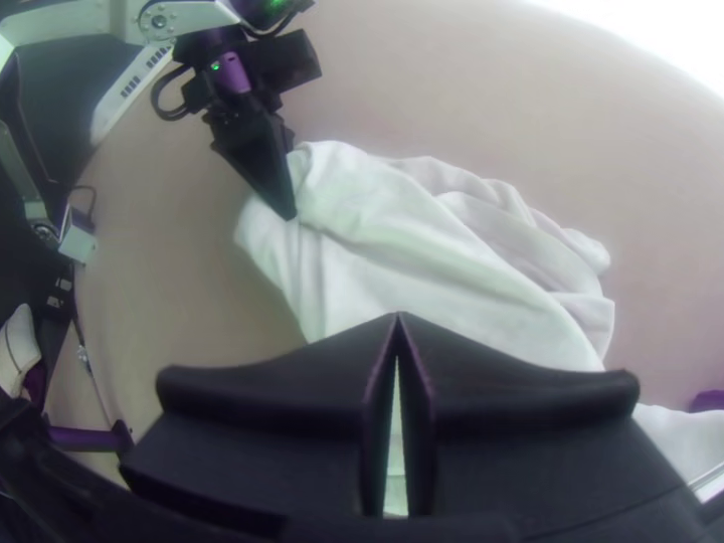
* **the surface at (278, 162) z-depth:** 24 centimeters
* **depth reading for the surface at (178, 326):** 32 centimeters
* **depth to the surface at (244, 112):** 22 centimeters
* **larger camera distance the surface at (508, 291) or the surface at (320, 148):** The surface at (320, 148)
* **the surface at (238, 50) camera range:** 23 centimeters
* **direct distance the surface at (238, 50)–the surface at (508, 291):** 27 centimeters
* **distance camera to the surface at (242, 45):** 23 centimeters
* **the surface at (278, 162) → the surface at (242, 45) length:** 11 centimeters
